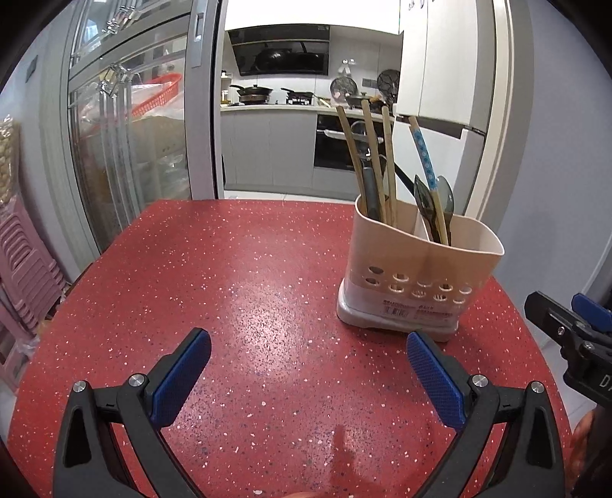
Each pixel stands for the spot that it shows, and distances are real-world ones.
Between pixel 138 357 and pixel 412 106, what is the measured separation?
1.24 meters

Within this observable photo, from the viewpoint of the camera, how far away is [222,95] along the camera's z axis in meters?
1.83

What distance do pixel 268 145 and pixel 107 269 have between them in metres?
1.77

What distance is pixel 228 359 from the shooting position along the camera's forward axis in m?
0.22

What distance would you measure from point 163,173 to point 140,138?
151mm

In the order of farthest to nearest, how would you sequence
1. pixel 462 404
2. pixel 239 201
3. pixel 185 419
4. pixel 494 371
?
pixel 239 201 → pixel 494 371 → pixel 185 419 → pixel 462 404

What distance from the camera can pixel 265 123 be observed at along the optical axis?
1.67 meters

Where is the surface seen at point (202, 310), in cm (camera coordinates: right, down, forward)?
(-12.9, 6.0, 26.3)

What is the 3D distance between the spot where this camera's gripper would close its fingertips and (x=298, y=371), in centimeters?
11.1

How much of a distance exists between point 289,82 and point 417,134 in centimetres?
230.5

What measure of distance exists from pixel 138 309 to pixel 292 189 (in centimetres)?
188.7

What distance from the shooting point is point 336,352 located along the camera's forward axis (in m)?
0.23

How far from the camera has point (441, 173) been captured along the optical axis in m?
0.60

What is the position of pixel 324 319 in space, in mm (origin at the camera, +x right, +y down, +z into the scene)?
(18, 67, 270)

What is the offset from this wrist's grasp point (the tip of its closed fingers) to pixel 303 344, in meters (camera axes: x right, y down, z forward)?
(-0.005, 0.053, 0.109)

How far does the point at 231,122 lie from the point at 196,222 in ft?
5.60

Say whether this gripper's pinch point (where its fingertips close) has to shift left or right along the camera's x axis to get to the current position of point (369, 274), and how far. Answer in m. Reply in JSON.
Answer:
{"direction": "right", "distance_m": 0.058}

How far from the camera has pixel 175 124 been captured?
0.56 meters

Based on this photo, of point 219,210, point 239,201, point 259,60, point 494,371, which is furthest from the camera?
point 259,60

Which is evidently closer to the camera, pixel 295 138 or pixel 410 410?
pixel 410 410

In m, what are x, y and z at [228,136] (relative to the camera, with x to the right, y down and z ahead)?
(-0.692, -1.074, 1.750)

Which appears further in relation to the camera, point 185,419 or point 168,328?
point 168,328

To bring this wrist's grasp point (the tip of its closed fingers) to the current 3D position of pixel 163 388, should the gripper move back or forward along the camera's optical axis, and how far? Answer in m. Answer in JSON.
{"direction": "back", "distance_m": 0.069}

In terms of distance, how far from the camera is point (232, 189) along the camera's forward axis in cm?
205.2

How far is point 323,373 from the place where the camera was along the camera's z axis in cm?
21.3

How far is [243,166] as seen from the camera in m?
1.92

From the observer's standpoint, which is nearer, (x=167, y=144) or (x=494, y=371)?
(x=494, y=371)
